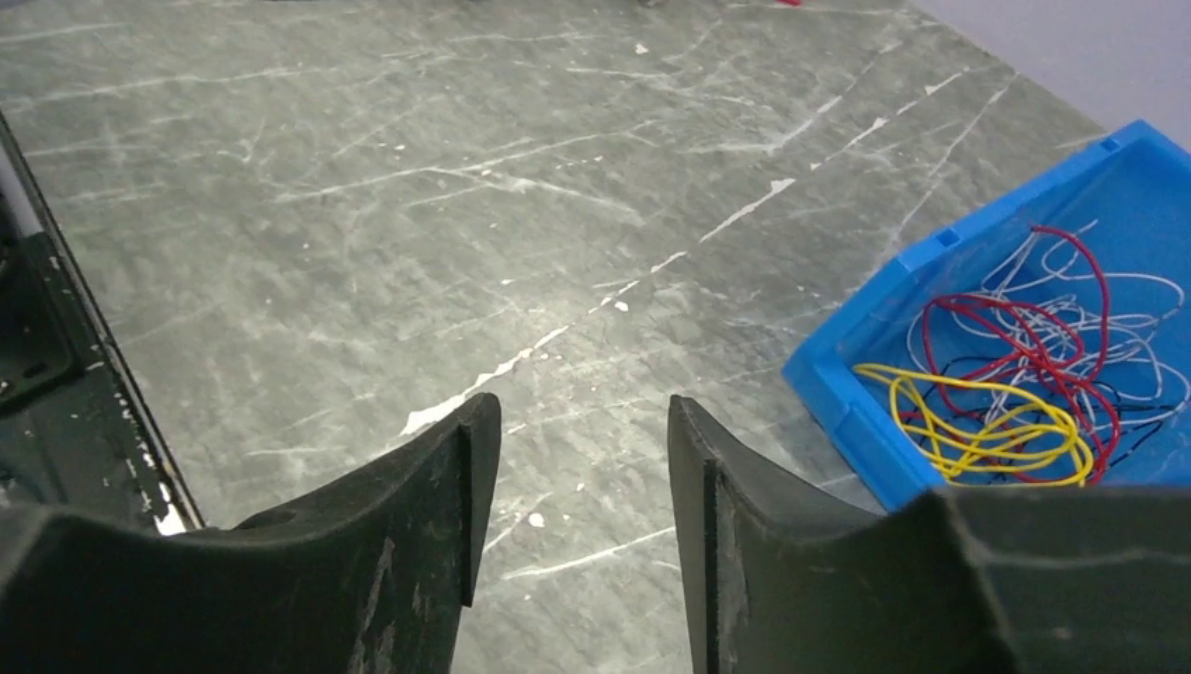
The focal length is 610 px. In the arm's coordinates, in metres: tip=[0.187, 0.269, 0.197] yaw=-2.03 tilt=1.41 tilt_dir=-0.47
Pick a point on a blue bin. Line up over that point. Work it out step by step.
Blue bin: pixel (1118, 186)
Spot straight below the gripper: (568, 561)
Offset right in the picture ≈ 0.313 m
Offset up in the picture ≈ 0.199 m
Picture right, in the arm's axes = (cos(yaw), sin(yaw)) = (cos(-2.03), sin(-2.03)) = (-0.443, -0.896)
Picture up, in the arm's axes = (-sin(yaw), cos(yaw)) = (0.896, -0.443)
Move = offset right × picture right + offset up × picture up = 0.313 × (-0.443, -0.896) + 0.199 × (0.896, -0.443) = (0.040, -0.369) m
Target = tip + move = (0.187, 0.269) + (0.040, -0.369) = (0.227, -0.100) m
Length of the move = √(0.040² + (-0.369)²) = 0.371 m
Lined up already (within 0.02 m)? 0.371 ≥ 0.02, so no
